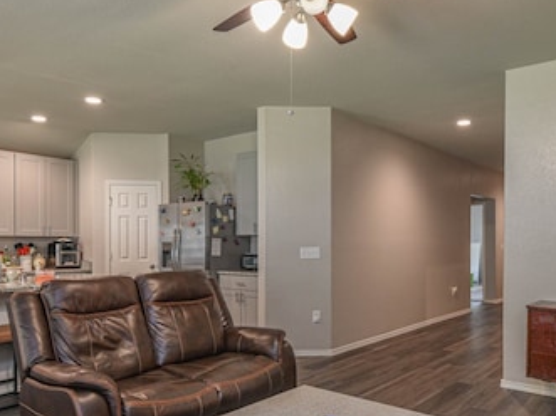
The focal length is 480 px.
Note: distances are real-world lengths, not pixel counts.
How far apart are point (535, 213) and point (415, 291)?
2.80m

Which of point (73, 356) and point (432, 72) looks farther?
point (432, 72)

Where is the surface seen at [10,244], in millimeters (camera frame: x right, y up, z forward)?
(-3610, -515, 6527)

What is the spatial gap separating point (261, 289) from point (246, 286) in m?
0.32

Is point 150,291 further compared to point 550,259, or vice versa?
point 550,259

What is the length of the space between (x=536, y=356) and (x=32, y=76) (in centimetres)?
457

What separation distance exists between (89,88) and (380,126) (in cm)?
324

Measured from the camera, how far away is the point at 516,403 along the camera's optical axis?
137 inches

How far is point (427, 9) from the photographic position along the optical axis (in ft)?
9.86

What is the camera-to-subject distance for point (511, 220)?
13.0ft

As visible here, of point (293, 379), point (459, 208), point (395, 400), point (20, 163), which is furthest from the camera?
point (459, 208)

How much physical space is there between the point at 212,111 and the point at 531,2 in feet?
10.5

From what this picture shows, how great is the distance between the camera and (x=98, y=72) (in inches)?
162

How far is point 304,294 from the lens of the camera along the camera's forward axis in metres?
5.00

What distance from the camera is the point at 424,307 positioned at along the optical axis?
6611 millimetres

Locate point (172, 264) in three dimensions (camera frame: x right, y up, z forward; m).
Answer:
(-1.28, -0.71, 5.83)

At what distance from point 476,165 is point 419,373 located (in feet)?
17.0

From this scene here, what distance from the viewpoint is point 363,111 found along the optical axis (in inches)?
207

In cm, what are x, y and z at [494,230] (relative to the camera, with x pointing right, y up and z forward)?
(411, -46, 908)

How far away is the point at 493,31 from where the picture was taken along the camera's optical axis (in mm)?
3310

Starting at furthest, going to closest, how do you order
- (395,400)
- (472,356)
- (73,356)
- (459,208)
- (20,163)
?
1. (459,208)
2. (20,163)
3. (472,356)
4. (395,400)
5. (73,356)

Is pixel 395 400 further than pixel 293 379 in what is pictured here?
Yes

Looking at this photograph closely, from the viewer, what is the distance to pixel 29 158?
6.56 m
